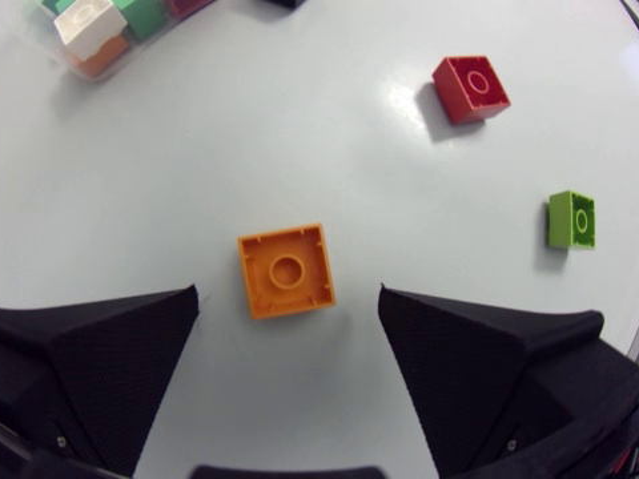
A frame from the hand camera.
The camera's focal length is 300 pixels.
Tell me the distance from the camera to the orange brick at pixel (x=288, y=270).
11.4 cm

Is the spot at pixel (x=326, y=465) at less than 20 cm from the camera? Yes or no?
Yes

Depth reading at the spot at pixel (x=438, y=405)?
6.7 cm

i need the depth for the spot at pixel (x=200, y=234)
12.8 cm

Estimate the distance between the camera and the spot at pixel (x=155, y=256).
12.5 cm

